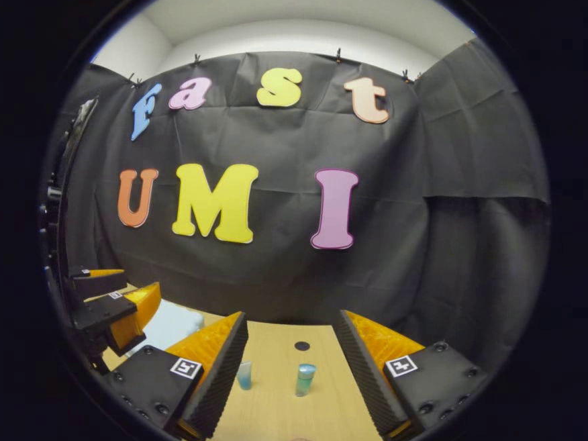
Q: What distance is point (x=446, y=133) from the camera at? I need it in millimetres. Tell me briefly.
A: Somewhere near 622 millimetres.
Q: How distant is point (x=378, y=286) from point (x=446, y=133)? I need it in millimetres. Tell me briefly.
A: Around 785 millimetres.
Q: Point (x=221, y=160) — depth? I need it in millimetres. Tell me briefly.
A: Around 740 millimetres.
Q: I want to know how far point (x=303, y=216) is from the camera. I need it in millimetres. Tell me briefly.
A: Roughly 727 millimetres.
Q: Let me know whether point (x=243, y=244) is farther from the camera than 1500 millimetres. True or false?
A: False
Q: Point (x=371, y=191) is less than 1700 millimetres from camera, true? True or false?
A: True
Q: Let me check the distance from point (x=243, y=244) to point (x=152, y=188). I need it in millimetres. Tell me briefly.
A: I'd say 528 millimetres.
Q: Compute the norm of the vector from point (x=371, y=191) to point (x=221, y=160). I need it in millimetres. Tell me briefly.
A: Roughly 592 millimetres in a straight line.
